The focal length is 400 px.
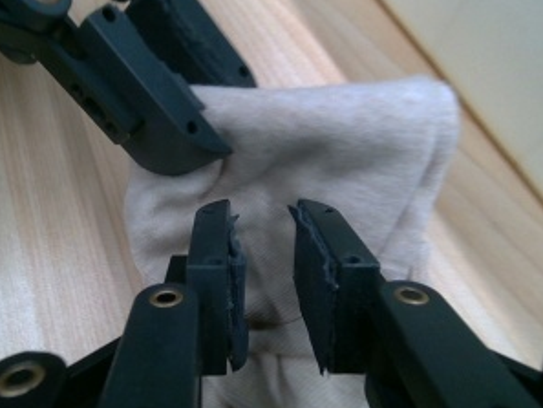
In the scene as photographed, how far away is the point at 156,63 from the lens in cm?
8.0

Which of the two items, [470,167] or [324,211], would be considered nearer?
[324,211]

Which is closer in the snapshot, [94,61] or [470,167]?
[94,61]

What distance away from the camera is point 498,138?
6.42 inches

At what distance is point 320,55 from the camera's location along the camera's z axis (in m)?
0.175

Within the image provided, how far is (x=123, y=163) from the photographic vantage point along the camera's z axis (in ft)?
0.437

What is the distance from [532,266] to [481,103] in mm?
64

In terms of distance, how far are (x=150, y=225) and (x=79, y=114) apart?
72mm

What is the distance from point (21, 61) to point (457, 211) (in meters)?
0.142

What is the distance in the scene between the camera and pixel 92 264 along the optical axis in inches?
4.55

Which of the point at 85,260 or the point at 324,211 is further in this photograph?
the point at 85,260

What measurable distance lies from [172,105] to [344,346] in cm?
5.7

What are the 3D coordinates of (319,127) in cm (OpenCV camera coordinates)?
(1.0, -1.6, 8.6)

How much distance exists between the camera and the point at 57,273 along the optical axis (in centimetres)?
11.2

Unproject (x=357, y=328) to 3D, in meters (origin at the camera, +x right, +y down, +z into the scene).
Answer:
(0.014, 0.020, 0.067)

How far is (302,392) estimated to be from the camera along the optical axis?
0.291ft

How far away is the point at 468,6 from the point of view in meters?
0.155

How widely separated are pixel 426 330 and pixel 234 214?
51 millimetres

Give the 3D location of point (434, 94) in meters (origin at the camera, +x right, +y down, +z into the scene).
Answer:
(0.035, -0.024, 0.091)

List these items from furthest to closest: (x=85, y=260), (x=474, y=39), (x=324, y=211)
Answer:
(x=474, y=39) → (x=85, y=260) → (x=324, y=211)

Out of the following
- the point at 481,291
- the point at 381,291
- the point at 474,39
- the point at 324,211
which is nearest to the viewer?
the point at 381,291

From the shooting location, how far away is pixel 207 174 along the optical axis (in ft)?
0.297
